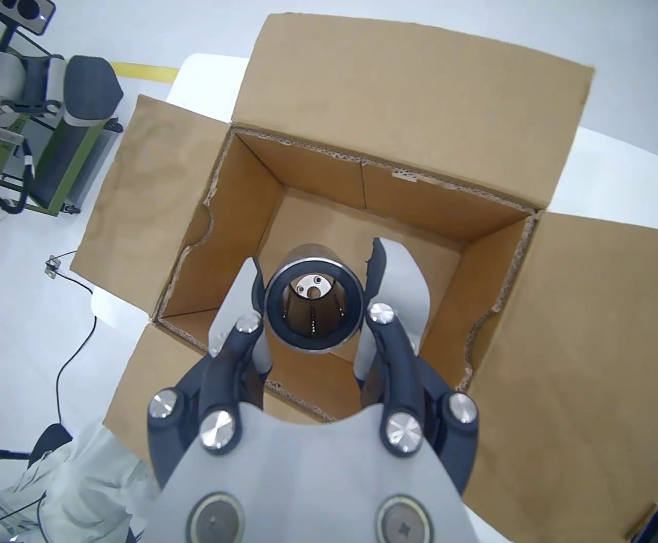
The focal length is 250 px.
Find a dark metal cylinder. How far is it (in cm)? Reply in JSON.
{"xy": [314, 327], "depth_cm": 11.6}
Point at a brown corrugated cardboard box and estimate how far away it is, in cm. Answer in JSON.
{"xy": [435, 140], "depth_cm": 19.6}
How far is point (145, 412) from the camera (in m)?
0.238
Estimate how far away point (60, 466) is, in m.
0.501
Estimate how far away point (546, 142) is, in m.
0.171
